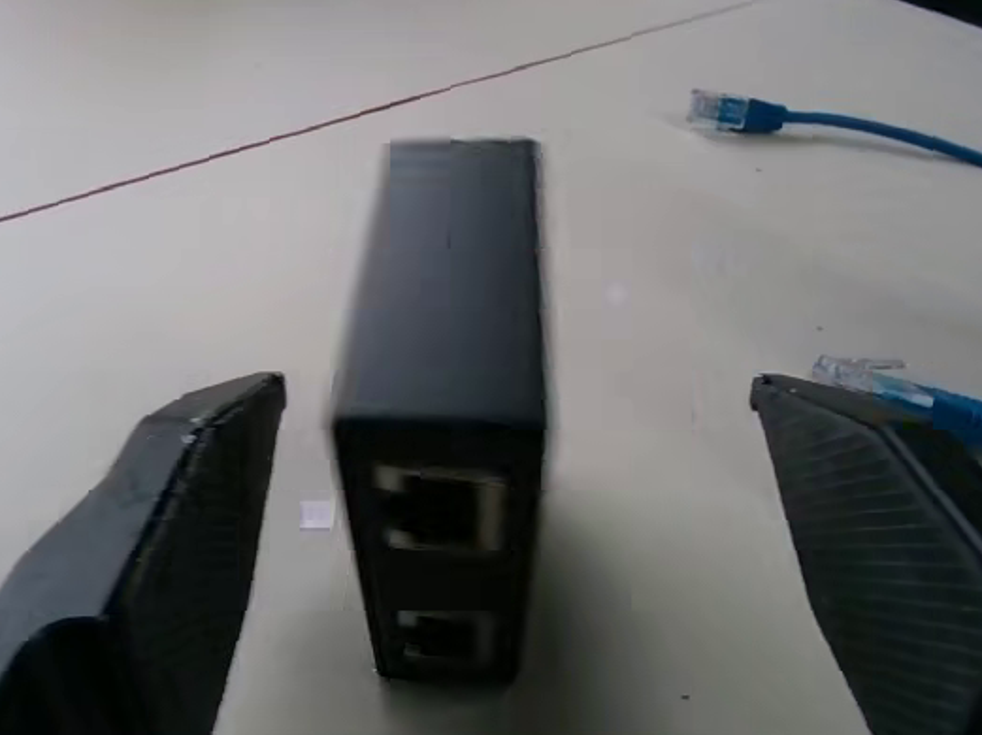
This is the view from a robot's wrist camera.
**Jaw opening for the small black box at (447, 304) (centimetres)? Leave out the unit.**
2.1

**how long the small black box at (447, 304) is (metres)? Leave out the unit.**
0.079

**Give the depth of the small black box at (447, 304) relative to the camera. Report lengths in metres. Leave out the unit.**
0.085

